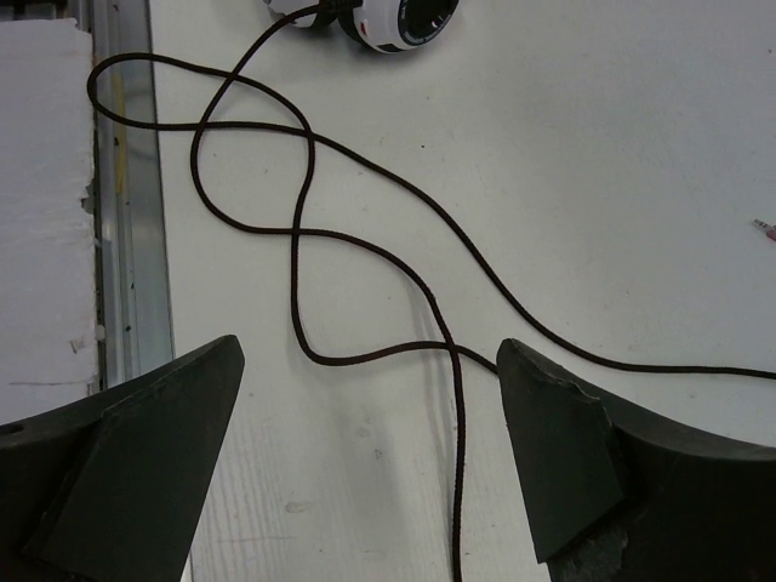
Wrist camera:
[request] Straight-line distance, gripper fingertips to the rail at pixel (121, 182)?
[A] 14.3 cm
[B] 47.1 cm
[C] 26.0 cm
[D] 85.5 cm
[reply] C
